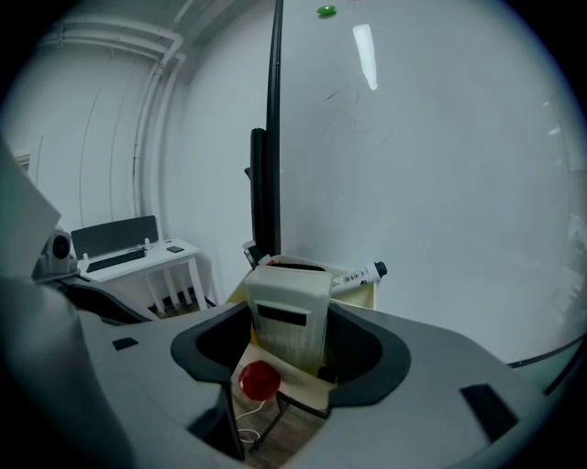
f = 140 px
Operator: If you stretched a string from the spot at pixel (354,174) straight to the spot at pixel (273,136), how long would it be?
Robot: 10.8 cm
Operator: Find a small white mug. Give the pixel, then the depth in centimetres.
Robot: Not found
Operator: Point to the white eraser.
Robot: (286,313)
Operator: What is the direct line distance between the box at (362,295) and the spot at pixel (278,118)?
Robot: 21.8 cm
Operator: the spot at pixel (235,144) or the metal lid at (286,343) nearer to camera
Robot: Can't see any metal lid
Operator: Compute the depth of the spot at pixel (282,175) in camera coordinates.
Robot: 15.8 cm
